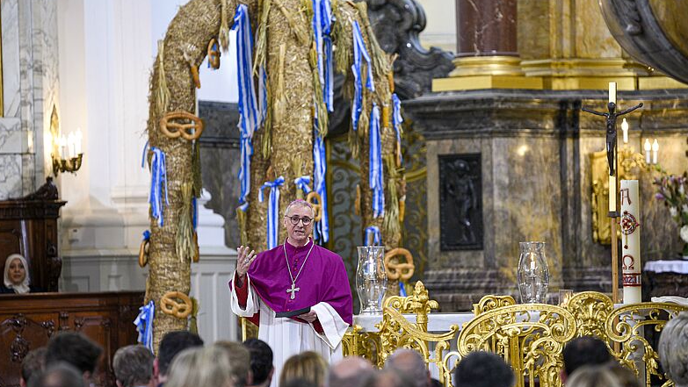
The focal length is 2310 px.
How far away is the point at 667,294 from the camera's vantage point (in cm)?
2138

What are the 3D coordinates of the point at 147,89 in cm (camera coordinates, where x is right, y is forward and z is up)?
(-207, 2434, 110)

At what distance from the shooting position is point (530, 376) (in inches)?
516

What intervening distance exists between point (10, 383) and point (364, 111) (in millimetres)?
4495

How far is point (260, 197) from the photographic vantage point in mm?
17969

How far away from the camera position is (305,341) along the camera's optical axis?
14.1 m

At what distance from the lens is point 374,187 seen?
18.6 metres

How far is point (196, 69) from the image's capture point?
1813 centimetres

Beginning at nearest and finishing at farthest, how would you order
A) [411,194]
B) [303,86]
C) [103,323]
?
1. [303,86]
2. [103,323]
3. [411,194]

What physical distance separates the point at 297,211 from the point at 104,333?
7851 mm

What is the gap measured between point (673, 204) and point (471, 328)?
8635mm

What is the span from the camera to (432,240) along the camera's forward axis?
23.0 meters

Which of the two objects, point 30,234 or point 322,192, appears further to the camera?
point 30,234

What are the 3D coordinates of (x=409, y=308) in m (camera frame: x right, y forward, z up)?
(0.42, 14.78, -0.74)

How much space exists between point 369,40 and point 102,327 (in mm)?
4489

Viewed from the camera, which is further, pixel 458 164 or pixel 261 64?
pixel 458 164

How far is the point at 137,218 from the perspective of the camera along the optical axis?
24.0m

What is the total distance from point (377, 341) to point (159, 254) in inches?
161

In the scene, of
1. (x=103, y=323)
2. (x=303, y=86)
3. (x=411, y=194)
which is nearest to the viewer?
(x=303, y=86)

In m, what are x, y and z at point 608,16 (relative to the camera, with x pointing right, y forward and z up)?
(1.19, 10.42, 0.80)

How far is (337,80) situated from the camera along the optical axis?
25.8m

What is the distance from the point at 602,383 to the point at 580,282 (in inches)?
605
